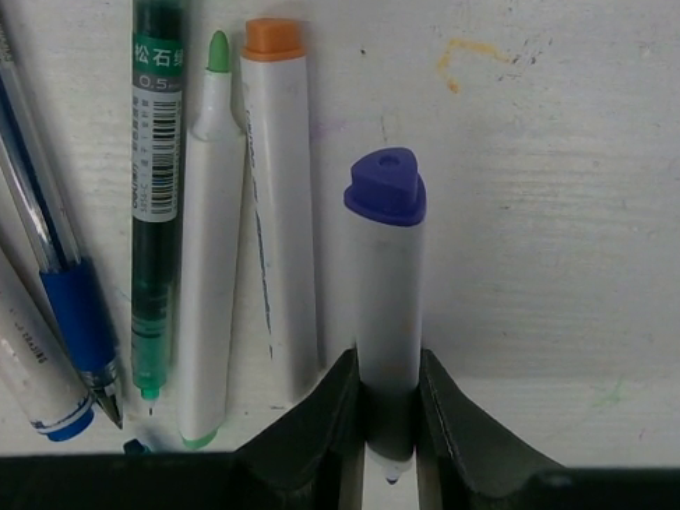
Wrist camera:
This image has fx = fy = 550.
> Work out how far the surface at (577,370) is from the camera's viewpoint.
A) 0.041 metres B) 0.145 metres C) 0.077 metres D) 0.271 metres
B
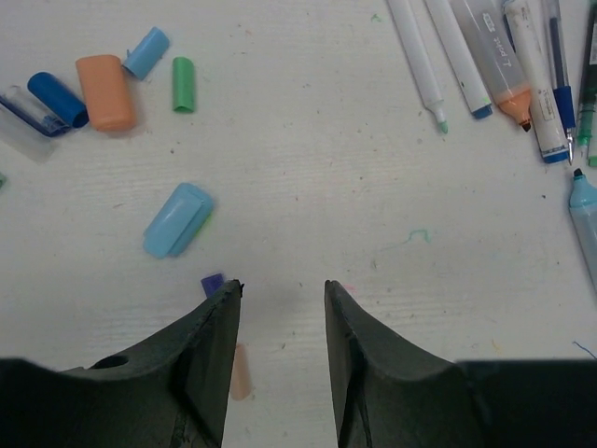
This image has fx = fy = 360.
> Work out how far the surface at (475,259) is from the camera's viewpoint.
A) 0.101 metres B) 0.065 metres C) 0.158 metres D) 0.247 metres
D
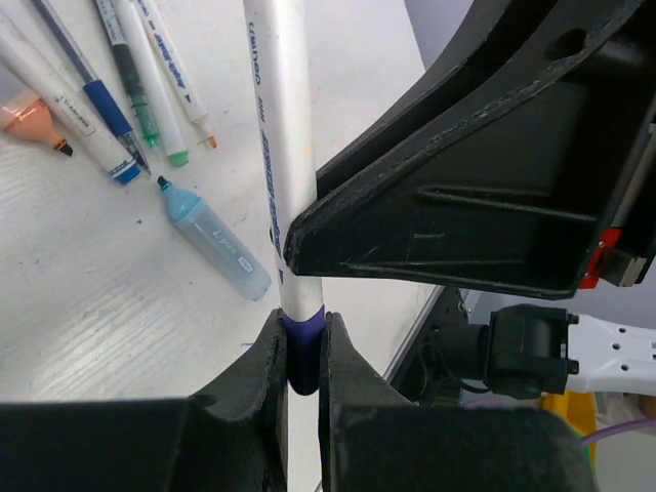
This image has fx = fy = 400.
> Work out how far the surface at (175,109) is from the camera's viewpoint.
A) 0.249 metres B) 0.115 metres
A
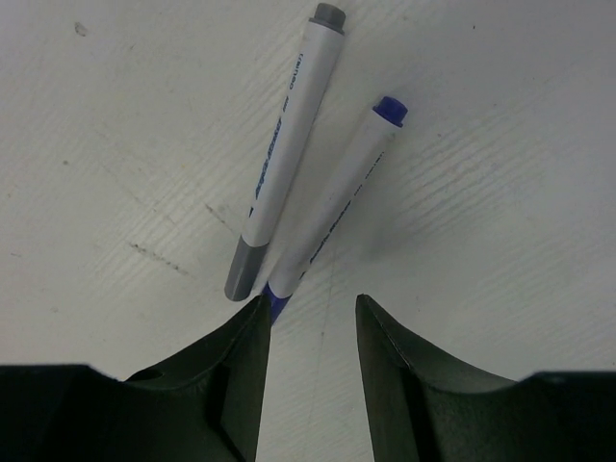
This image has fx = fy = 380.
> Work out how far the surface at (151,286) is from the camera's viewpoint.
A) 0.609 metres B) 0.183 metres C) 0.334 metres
B
